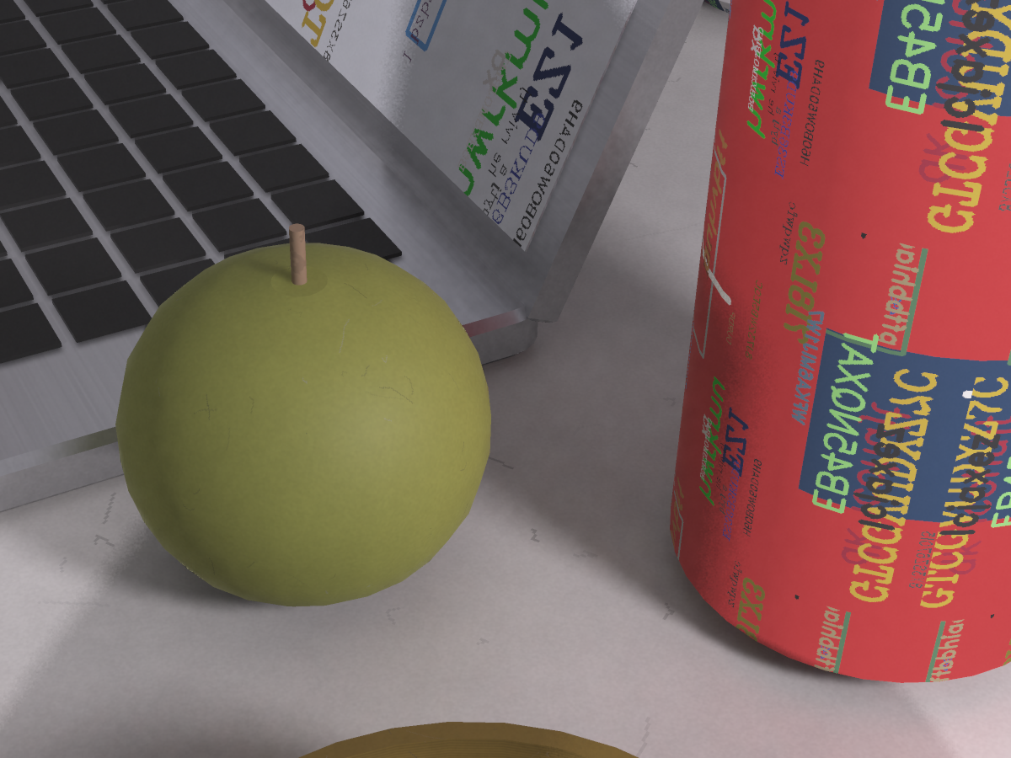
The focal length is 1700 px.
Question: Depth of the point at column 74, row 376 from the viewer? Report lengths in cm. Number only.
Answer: 33.2

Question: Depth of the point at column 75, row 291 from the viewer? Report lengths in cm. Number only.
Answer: 35.6

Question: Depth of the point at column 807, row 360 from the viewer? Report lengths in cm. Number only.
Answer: 25.3

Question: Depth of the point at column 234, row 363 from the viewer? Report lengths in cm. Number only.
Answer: 26.6

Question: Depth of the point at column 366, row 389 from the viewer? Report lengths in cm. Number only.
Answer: 26.7

